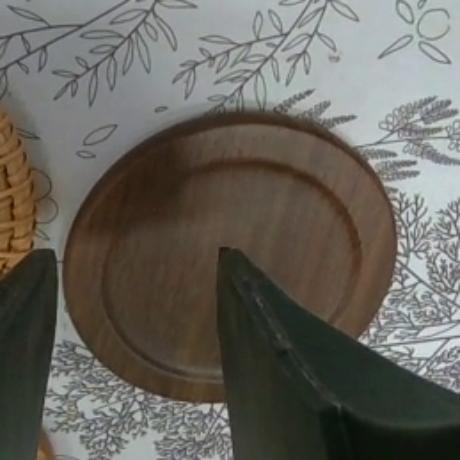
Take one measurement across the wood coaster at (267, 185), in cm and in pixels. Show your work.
True size: about 8.8 cm
Opposite edges: (74, 322), (377, 177)
Size in the image = sqrt((377 - 74)^2 + (322 - 177)^2) = 336 px
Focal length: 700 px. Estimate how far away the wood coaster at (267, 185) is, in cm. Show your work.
Depth = focal length * true size / size in the image = 700 * 8.8 / 336 = 18.3 cm
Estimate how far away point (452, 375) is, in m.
0.220
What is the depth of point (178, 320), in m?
0.191
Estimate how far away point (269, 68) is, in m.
0.168
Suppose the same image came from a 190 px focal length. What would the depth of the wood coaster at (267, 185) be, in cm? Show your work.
Depth = focal length * true size / size in the image = 190 * 8.8 / 336 = 5.0 cm
